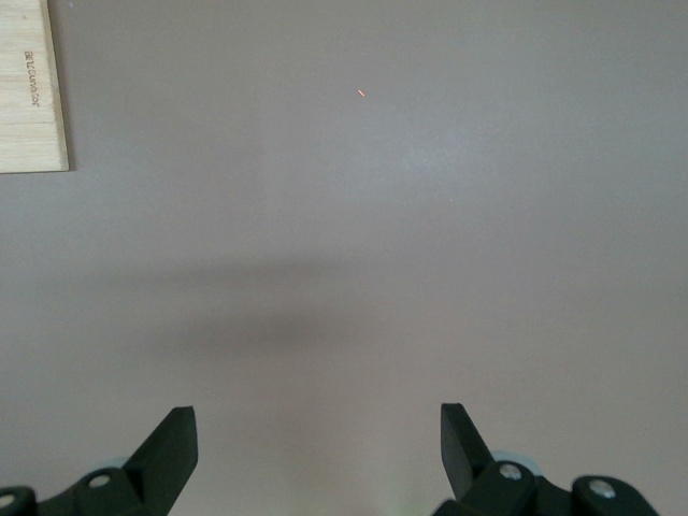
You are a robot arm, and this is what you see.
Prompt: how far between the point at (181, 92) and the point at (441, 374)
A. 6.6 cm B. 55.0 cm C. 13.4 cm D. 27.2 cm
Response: B

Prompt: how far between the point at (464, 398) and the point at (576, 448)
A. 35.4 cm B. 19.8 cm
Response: B

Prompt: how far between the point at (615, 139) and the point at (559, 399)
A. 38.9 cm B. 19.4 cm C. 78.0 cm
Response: A

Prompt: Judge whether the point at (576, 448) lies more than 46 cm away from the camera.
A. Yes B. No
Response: A

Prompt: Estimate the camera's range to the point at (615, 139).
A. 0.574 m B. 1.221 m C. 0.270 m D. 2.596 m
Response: A

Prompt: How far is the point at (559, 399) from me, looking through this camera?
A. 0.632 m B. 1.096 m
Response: A

